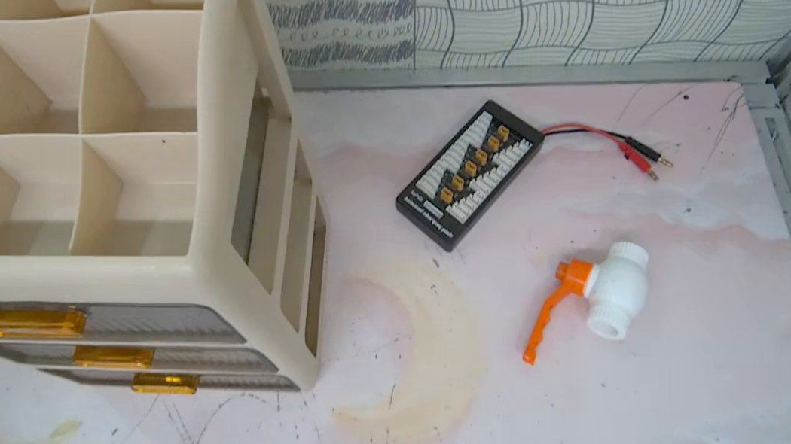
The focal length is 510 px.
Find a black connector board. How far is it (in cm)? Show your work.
Position in the image: (444, 201)
Edge pixels: (420, 227), (517, 118)
Span in pixels = sqrt((517 - 420)^2 + (227 - 118)^2) = 146 px
Actual span: about 14.4 cm
Depth = focal length * actual span / span in pixels = 510 * 14.4 / 146 = 50.3 cm
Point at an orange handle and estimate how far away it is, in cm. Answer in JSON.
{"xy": [575, 272], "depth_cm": 42.0}
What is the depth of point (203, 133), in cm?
20.6
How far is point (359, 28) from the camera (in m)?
0.53
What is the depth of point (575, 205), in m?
0.47
